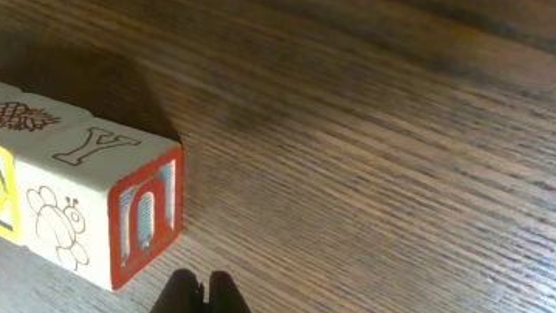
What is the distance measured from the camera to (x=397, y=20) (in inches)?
3.98

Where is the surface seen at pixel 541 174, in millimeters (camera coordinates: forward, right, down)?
(103, 48, 3)

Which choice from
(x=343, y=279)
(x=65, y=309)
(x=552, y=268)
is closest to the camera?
(x=552, y=268)

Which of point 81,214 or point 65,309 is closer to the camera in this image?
point 81,214

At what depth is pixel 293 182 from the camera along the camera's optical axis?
0.125 meters

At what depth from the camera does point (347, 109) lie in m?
0.112

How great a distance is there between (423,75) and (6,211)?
0.106 m

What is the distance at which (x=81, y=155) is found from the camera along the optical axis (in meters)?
0.118

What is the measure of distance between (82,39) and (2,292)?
0.428ft

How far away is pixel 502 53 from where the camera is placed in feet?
0.317

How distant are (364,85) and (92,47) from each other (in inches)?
2.98

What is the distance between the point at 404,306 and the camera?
125 mm

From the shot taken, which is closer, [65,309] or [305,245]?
[305,245]

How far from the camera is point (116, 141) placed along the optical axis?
12.7cm

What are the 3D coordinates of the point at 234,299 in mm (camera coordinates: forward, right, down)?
(81, -7, 22)

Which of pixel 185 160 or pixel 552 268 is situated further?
pixel 185 160

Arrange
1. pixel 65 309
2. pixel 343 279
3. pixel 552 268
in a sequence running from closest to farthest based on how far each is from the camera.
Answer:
pixel 552 268 → pixel 343 279 → pixel 65 309

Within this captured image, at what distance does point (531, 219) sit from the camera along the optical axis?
0.106 meters

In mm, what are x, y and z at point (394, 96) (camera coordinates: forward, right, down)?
(107, 23, -12)

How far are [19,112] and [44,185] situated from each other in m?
0.034

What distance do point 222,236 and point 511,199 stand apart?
7.0 centimetres

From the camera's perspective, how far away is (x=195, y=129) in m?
0.130
